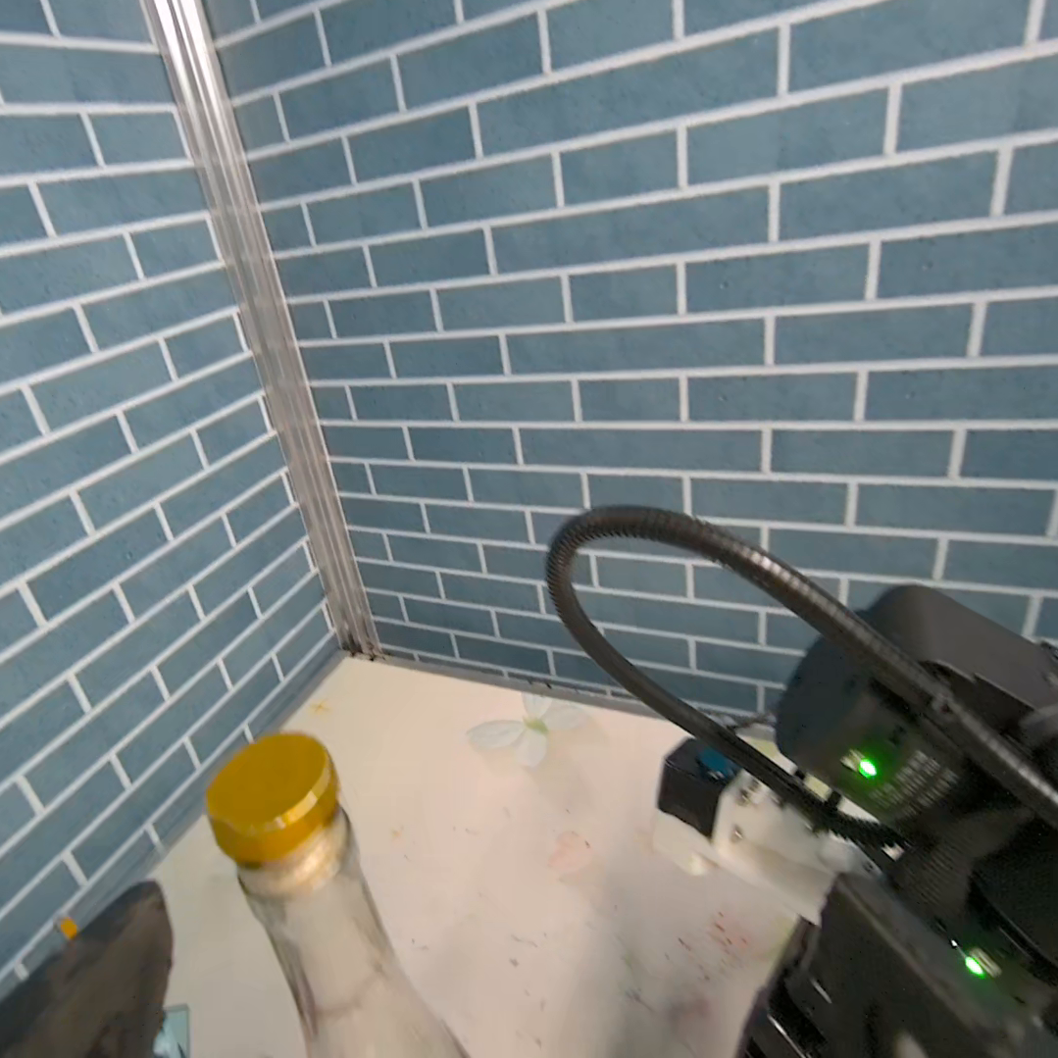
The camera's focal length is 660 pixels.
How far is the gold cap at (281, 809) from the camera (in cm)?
15.9
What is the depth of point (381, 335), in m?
0.627
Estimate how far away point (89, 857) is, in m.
0.557
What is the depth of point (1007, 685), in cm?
18.7
